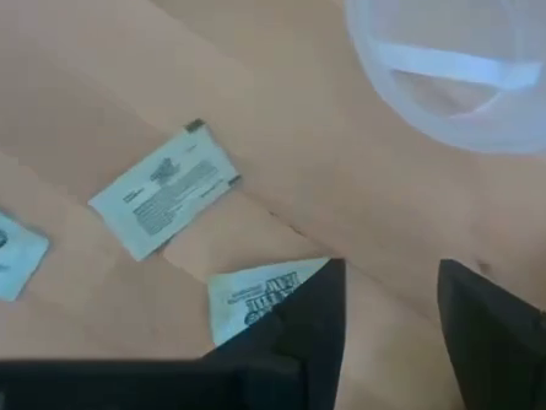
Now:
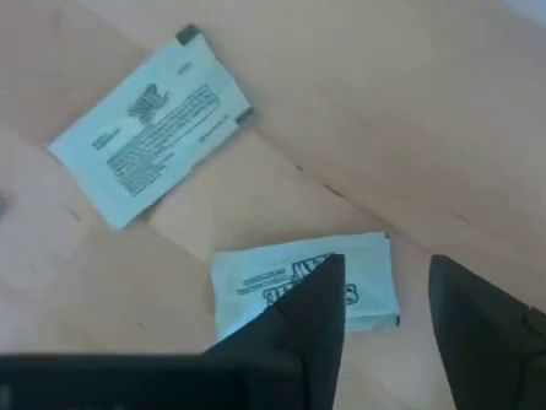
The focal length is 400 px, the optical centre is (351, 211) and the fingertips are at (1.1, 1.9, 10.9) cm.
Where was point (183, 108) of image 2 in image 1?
[190, 175]
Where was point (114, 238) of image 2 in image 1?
[135, 267]
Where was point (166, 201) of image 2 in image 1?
[175, 239]
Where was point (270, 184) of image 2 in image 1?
[252, 226]
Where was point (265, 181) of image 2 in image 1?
[248, 223]
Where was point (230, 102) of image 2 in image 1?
[223, 171]
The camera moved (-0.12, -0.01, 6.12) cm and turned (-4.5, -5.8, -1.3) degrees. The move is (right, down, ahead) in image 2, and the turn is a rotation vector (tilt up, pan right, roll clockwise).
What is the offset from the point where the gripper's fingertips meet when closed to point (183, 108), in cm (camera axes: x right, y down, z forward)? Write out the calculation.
Match in image 1: (190, 175)
Lens distortion: small
Without the rotation = (190, 175) rotated by (4.5, 5.8, 1.3) degrees = (235, 142)
Parallax in x = 235 - 183 = 52 px
Pixels from centre = 235 - 351 = -116 px
Depth = (focal length * move right - pixels from centre * move ahead) / parallax = (400 * (-0.12) - (-116) * 6.12) / 52 = (-48 - (-709.92)) / 52 = 661.92 / 52 = 12.7 cm
Right of the camera = (x - centre x) * depth / focal length = (183 - 351) * 12.7 / 400 = -5.3 cm
Down from the camera = (y - centre y) * depth / focal length = (108 - 211) * 12.7 / 400 = -3.3 cm
Offset = (right, down, depth) - fingertips = (-5.3, -3.3, 12.7) - (1.1, 1.9, 10.9) = (-6.4, -5.2, 1.8) cm
Is that point where the fingertips would close? no
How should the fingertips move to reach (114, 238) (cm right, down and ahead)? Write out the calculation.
Match in image 1: (135, 267)
Lens distortion: small
Without the rotation = (135, 267) rotated by (4.5, 5.8, 1.3) degrees = (185, 229)
Parallax in x = 185 - 114 = 71 px
Pixels from centre = 185 - 351 = -166 px
Depth = (focal length * move right - pixels from centre * move ahead) / parallax = (400 * (-0.12) - (-166) * 6.12) / 71 = (-48 - (-1015.92)) / 71 = 967.92 / 71 = 13.6 cm
Right of the camera = (x - centre x) * depth / focal length = (114 - 351) * 13.6 / 400 = -8.1 cm
Down from the camera = (y - centre y) * depth / focal length = (238 - 211) * 13.6 / 400 = 0.9 cm
Offset = (right, down, depth) - fingertips = (-8.1, 0.9, 13.6) - (1.1, 1.9, 10.9) = (-9.2, -1.0, 2.7) cm
Is that point where the fingertips would close? no
